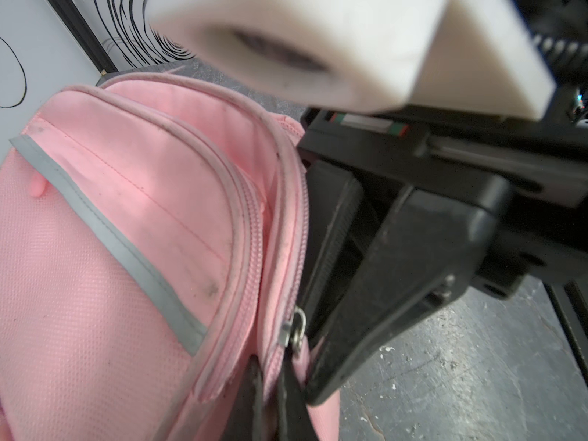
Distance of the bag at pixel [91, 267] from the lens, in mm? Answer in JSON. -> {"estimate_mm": 121}
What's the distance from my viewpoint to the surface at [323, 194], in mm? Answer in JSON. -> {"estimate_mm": 91}
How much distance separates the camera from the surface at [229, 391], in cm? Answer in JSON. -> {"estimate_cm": 8.3}
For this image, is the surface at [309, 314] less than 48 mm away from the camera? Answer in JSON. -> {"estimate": false}
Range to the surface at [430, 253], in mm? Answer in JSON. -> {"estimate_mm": 70}
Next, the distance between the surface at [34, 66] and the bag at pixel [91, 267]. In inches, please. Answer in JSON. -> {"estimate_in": 23.6}
